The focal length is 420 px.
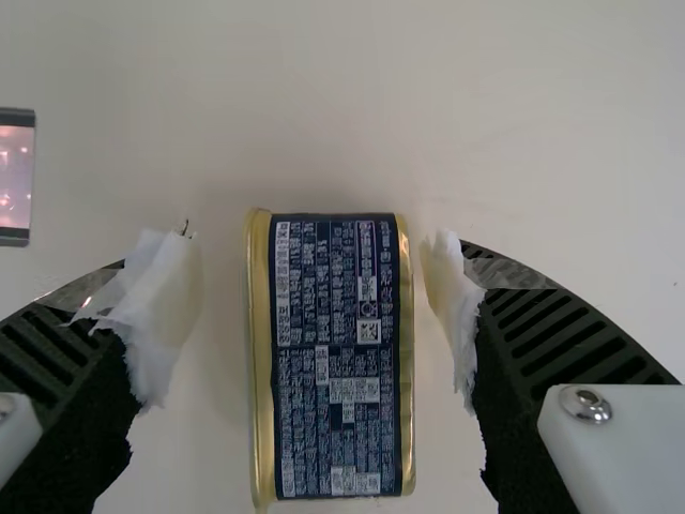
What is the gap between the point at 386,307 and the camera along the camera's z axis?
0.421ft

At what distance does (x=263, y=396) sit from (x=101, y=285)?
57mm

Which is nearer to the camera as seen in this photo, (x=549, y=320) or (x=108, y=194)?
(x=549, y=320)

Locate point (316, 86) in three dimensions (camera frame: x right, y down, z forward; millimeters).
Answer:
(-11, -71, 181)

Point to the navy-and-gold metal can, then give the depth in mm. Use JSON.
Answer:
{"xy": [340, 354], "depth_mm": 128}

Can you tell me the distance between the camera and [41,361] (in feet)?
0.265

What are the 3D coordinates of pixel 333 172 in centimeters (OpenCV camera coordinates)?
(-0.4, -3.3, 18.2)

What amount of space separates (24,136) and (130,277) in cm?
13.4

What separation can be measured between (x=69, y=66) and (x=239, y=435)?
181 mm

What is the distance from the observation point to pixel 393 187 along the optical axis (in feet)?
0.595

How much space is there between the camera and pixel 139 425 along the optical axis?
0.617 feet

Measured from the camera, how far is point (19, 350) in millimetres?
83

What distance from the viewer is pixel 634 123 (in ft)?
0.587

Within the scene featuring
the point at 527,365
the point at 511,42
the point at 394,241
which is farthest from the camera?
the point at 511,42

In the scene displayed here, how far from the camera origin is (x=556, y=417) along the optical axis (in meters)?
0.065

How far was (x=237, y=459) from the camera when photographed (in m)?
0.187

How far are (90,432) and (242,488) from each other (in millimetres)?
130
